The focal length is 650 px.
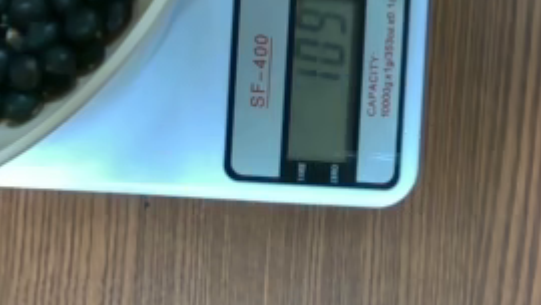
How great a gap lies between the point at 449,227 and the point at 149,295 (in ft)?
0.345

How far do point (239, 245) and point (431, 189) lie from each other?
0.068 metres

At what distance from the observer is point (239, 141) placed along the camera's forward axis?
0.656 feet

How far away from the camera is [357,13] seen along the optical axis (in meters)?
0.206

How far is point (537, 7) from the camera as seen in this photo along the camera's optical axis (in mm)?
225

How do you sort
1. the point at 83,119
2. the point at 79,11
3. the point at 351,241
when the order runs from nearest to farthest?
the point at 79,11, the point at 83,119, the point at 351,241

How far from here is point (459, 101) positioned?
223 millimetres

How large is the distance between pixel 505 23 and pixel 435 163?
53mm

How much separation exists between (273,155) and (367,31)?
0.049 metres

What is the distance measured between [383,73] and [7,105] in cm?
11.1

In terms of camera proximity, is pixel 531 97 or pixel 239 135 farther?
pixel 531 97

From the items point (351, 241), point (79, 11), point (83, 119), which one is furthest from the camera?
point (351, 241)

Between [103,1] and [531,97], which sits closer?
[103,1]

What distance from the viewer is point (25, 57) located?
0.171m

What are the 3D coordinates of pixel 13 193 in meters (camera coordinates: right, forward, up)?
(-0.086, 0.218, -0.014)

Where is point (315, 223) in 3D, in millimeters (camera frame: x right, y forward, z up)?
(15, 221, -24)

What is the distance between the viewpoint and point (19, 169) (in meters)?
0.194

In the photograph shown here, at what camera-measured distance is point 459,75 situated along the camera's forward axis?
0.223 metres

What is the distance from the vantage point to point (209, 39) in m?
0.199

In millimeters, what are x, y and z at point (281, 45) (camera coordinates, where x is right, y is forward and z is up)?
(3, 202, 33)

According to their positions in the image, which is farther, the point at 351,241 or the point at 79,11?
the point at 351,241

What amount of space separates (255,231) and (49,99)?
0.082 meters

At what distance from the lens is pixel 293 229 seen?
0.220 metres
